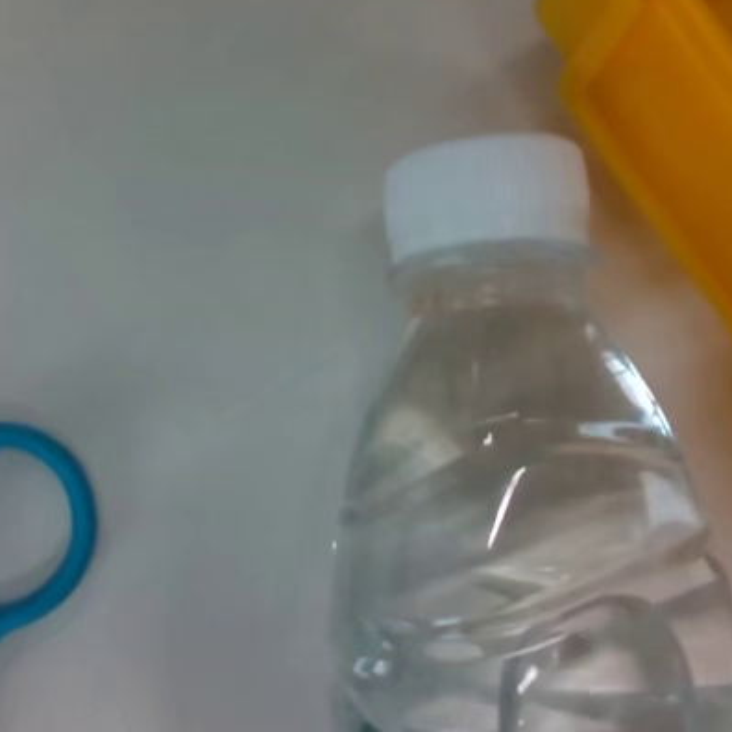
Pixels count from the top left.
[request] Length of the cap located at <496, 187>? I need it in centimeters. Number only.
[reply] 3.3
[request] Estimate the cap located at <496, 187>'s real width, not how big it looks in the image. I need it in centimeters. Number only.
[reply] 1.7
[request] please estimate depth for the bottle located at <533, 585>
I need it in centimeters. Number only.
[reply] 17.5
